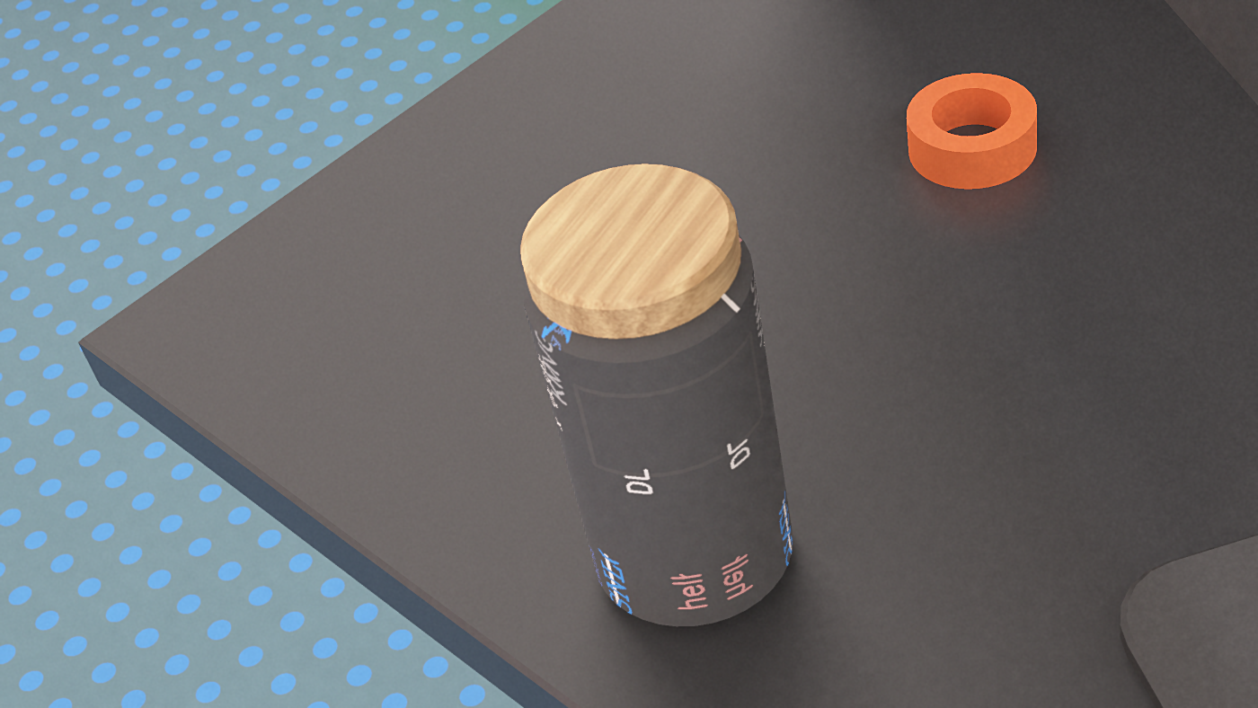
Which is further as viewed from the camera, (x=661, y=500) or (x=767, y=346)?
(x=767, y=346)

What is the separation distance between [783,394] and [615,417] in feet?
0.511

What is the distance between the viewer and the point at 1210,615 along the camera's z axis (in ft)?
1.863

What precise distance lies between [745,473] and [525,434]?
0.142m

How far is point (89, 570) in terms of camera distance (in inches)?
76.72

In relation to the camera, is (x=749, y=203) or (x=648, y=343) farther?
(x=749, y=203)

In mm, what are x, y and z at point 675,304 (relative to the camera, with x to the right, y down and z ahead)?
(13, -14, 508)

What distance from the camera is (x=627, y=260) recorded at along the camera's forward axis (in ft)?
1.697

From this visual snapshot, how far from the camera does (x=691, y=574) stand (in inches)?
22.94

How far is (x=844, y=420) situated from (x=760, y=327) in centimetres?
12.5

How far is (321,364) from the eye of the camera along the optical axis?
2.394 ft

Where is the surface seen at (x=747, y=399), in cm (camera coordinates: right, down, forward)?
(3.5, 1.4, 54.7)

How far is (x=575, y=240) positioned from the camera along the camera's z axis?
52.7 cm

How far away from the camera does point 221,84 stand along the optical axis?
257.2cm

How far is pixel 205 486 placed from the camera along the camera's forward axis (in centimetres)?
201.0

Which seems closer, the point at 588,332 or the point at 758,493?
the point at 588,332

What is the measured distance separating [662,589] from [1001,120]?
11.17 inches
